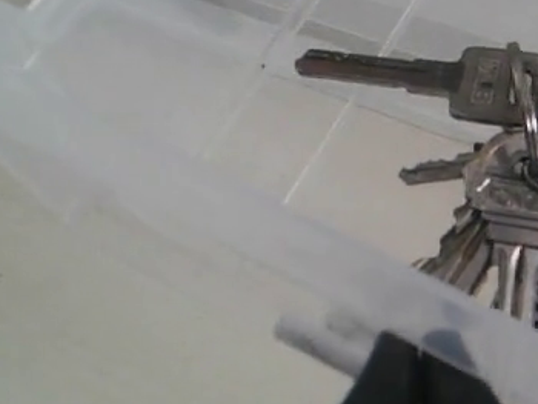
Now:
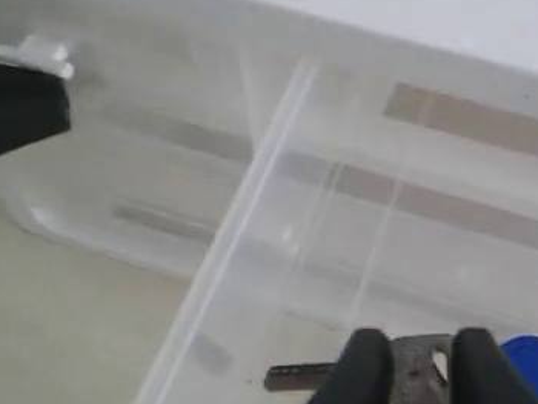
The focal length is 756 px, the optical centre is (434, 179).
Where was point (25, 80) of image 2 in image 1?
out of view
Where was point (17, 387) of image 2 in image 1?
[50, 158]
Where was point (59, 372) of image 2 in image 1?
[95, 147]
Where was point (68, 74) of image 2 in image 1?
out of view
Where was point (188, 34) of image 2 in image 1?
out of view
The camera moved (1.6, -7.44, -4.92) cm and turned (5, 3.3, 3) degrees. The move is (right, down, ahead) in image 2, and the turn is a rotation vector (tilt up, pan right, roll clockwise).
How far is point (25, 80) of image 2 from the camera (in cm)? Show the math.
Same point in image 1: out of view, so can't triangulate
Estimated depth ≈ 29.0 cm
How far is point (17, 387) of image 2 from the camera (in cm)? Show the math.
Same point in image 1: (50, 158)
Lens distortion: small
Corrected for the turn = (50, 158) rotated by (-5, -3.3, -3) degrees = (-6, 246)
Parallax in y = 246 - 387 = -141 px
Pixels from centre = 246 - 179 = 67 px
Depth = (focal length × move down - pixels from centre × move ahead) / parallax = (756 × (-7.44) - 67 × (-4.92)) / (-141) = (-5624.64 - (-329.64)) / (-141) = -5295 / (-141) = 37.6 cm
